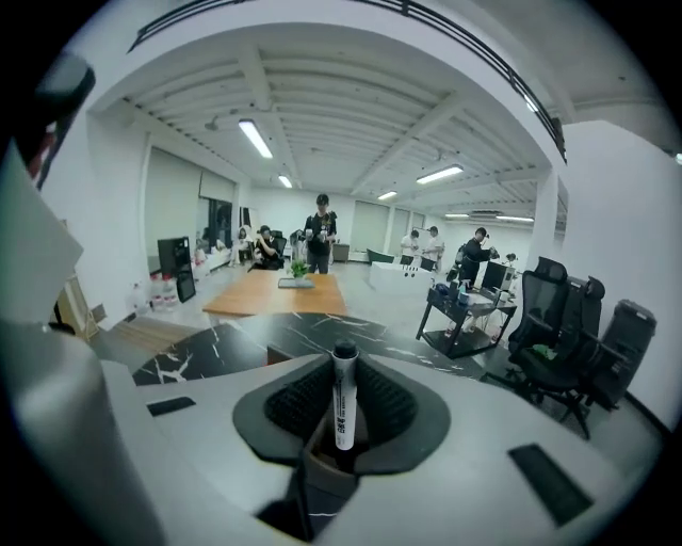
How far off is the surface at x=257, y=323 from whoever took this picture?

The depth is 46.8 cm.

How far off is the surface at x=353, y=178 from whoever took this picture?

The depth is 448.7 cm.

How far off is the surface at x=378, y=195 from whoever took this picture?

The depth is 501.2 cm.

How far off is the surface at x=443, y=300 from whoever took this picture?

The depth is 134.3 cm.

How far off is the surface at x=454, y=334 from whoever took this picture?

The depth is 118.8 cm.

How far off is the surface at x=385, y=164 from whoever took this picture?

The depth is 280.8 cm.

